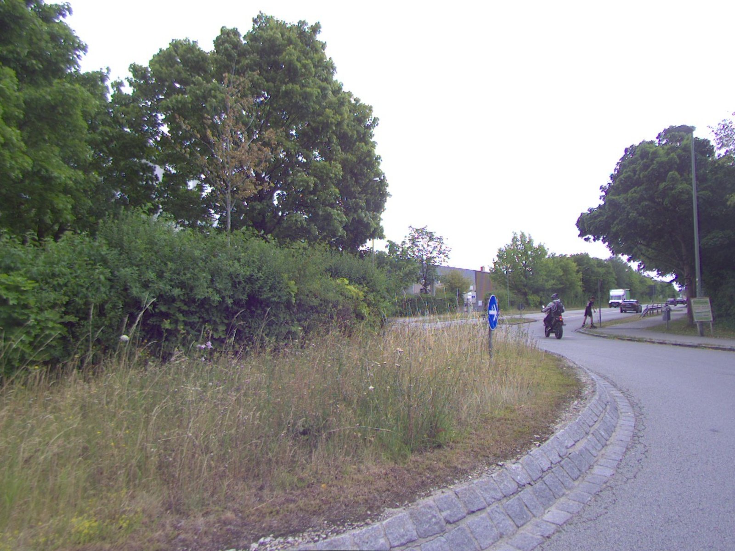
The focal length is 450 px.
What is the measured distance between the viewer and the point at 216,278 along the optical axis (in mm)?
6155

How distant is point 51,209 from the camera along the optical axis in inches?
326

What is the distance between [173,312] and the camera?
5887 mm

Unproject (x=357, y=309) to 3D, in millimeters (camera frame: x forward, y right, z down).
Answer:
(8758, -203, 629)

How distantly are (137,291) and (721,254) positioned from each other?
91.7 feet

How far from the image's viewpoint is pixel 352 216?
14.3 metres

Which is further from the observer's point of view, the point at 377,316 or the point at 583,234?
the point at 583,234

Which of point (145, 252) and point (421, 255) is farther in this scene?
point (421, 255)

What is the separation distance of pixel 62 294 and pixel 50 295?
0.58 ft

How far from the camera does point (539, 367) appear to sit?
7.33 metres

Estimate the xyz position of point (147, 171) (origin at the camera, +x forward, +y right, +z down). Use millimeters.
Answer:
(15262, -7617, -3470)

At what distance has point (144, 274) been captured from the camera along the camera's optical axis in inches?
223

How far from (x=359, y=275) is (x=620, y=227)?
1719 centimetres

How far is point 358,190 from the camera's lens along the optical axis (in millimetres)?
14872

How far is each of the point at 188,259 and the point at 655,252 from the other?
93.7 feet

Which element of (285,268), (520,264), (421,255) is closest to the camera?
(285,268)

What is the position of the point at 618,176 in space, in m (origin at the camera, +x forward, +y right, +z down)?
(22.86, 12.17, -4.65)

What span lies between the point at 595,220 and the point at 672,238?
301 inches

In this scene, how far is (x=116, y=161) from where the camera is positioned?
12827mm

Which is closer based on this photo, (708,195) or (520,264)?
(708,195)

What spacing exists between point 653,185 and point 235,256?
21.7 m

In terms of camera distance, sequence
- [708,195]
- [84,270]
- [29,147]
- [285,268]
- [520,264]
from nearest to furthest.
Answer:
[84,270], [285,268], [29,147], [708,195], [520,264]

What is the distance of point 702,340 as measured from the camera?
15.6 metres
